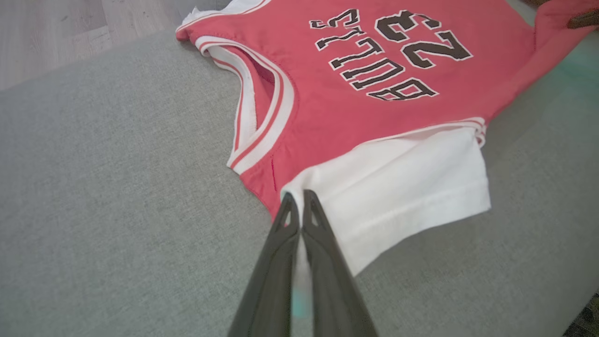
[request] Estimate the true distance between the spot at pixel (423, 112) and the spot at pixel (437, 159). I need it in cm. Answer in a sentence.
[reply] Going straight from the spot at pixel (423, 112) to the spot at pixel (437, 159) covers 10.8 cm.
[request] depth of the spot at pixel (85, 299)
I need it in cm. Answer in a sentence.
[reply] From the viewpoint of this photo, the spot at pixel (85, 299) is 14.3 cm away.
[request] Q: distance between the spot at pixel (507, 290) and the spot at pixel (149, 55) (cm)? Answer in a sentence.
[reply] The spot at pixel (149, 55) lies at a distance from the spot at pixel (507, 290) of about 39.6 cm.
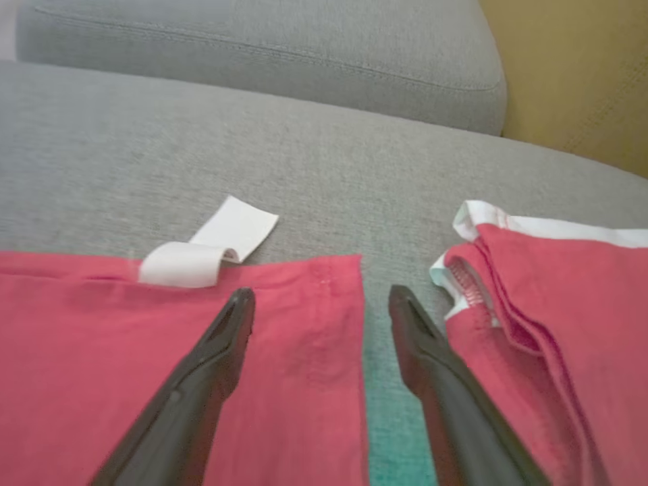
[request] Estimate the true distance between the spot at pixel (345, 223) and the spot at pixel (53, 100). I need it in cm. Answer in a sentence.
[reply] Going straight from the spot at pixel (345, 223) to the spot at pixel (53, 100) covers 17.9 cm.
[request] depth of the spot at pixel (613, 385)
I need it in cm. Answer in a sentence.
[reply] From the viewpoint of this photo, the spot at pixel (613, 385) is 8.9 cm away.
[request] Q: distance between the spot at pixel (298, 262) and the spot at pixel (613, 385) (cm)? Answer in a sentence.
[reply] The spot at pixel (613, 385) lies at a distance from the spot at pixel (298, 262) of about 10.7 cm.
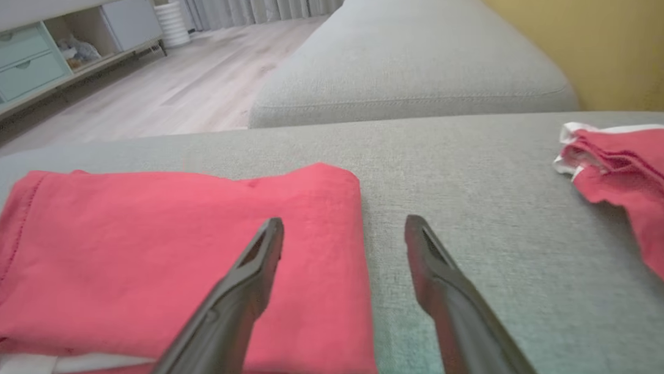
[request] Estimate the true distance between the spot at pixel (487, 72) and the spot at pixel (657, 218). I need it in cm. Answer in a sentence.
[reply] Going straight from the spot at pixel (487, 72) to the spot at pixel (657, 218) covers 39.0 cm.
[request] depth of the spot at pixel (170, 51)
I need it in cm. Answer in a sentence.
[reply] From the viewpoint of this photo, the spot at pixel (170, 51) is 282.4 cm away.
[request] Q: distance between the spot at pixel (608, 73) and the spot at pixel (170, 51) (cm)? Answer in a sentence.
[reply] The spot at pixel (170, 51) lies at a distance from the spot at pixel (608, 73) of about 323.2 cm.
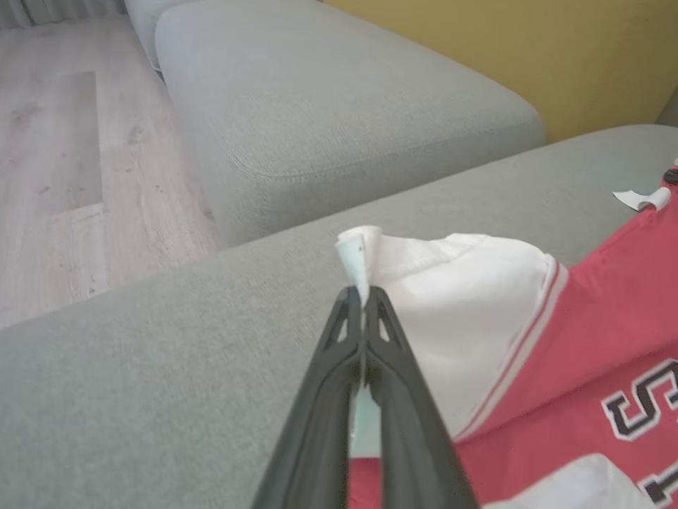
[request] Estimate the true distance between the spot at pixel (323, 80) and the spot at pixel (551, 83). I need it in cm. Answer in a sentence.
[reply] Going straight from the spot at pixel (323, 80) to the spot at pixel (551, 83) covers 42.6 cm.
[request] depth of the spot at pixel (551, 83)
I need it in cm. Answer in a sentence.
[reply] From the viewpoint of this photo, the spot at pixel (551, 83) is 62.2 cm away.
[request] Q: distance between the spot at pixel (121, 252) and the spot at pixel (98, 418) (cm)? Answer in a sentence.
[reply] The spot at pixel (98, 418) lies at a distance from the spot at pixel (121, 252) of about 73.7 cm.
